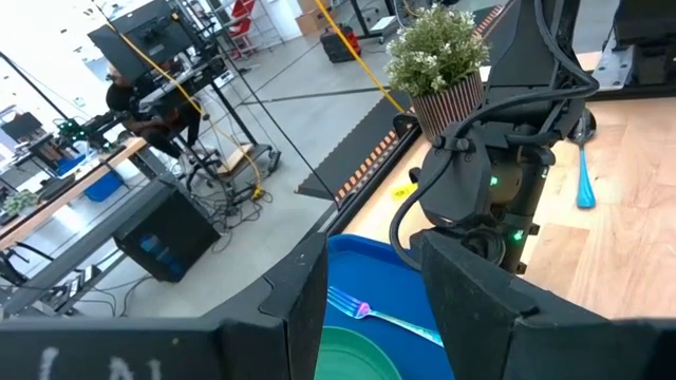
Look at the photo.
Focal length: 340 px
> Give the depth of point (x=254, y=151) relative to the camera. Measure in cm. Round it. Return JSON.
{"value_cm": 337}
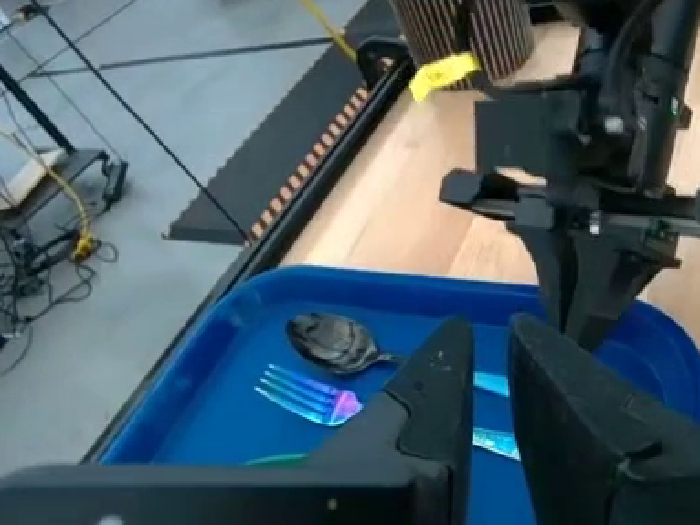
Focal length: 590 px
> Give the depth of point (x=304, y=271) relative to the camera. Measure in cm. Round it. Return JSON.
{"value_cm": 47}
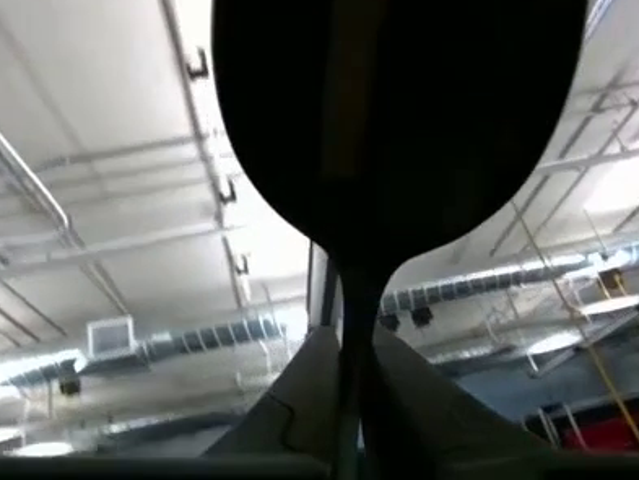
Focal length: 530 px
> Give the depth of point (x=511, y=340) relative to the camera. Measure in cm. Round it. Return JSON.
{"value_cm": 423}
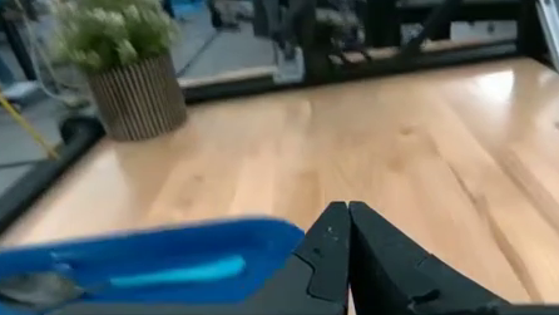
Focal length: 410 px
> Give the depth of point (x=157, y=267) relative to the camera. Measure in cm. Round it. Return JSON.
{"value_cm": 38}
